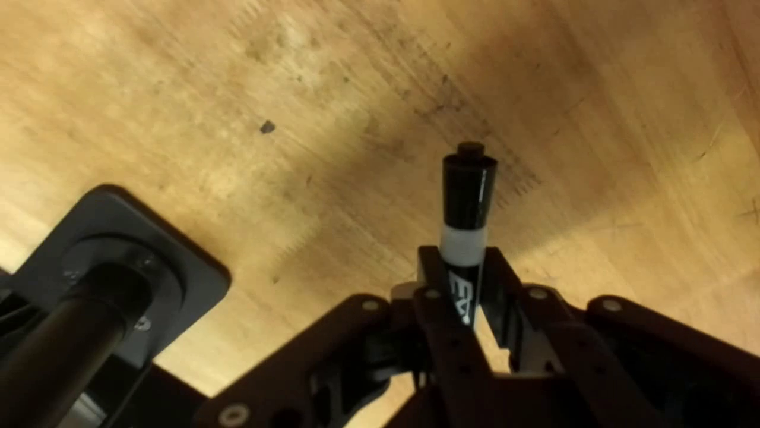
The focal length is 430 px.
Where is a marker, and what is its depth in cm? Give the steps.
Pixel: (468, 165)
Edges: (442, 230), (486, 236)
Apparent size = √((486 - 442)² + (236 - 230)²) = 44 px
Real size ≈ 1.6 cm
Depth = focal length · real size / apparent size = 430 · 1.6 / 44 = 15.6 cm
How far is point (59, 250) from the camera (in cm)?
20.0
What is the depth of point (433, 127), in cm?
18.5
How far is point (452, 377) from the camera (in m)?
0.086
